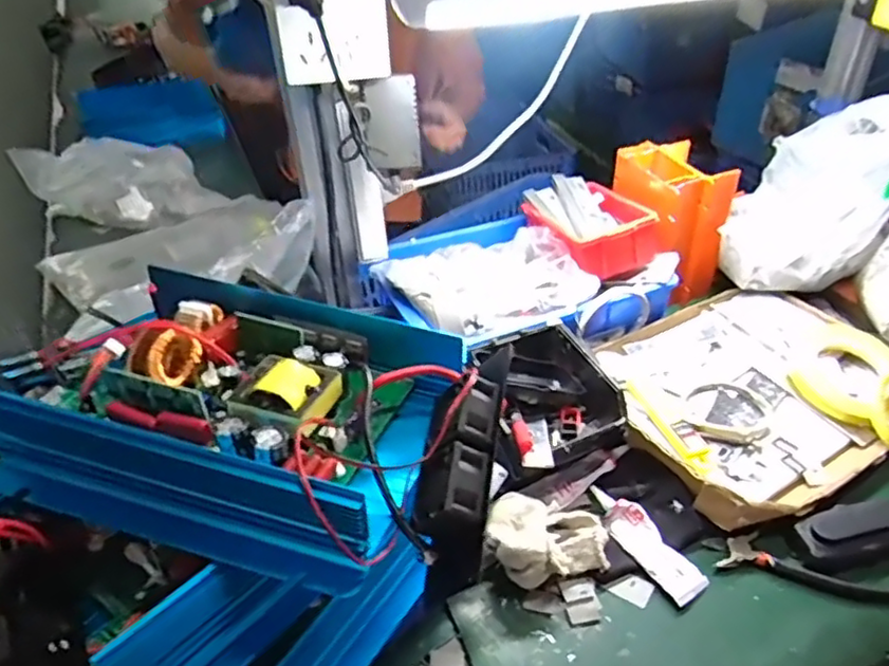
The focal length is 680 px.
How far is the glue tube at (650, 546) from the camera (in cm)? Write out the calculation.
Opposite edges: (592, 485), (697, 596)
True span: about 12.9 cm
Apparent span = sqrt((697 - 592)^2 + (596 - 485)^2) = 153 px
Distance from the camera = focal length * true span / apparent span = 680 * 12.9 / 153 = 57.3 cm
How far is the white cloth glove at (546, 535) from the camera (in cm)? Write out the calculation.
Opposite edges: (484, 537), (609, 537)
True span: about 10.0 cm
Apparent span = 609 - 484 = 125 px
Distance from the camera = focal length * true span / apparent span = 680 * 10.0 / 125 = 54.4 cm
